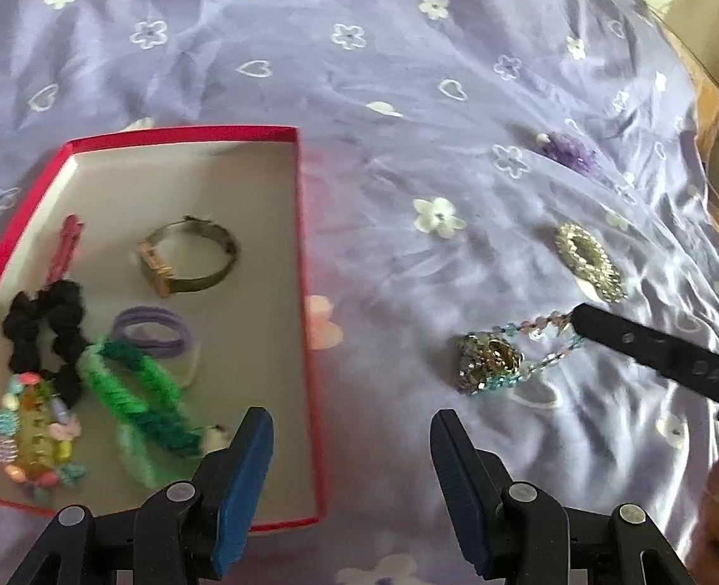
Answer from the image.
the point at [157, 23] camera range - 0.327 m
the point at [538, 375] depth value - 0.223 m
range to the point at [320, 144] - 0.321 m
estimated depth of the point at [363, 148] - 0.328 m
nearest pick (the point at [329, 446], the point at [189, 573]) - the point at [189, 573]
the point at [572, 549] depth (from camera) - 0.059 m
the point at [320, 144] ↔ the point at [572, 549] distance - 0.328 m
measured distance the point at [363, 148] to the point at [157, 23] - 0.301 m
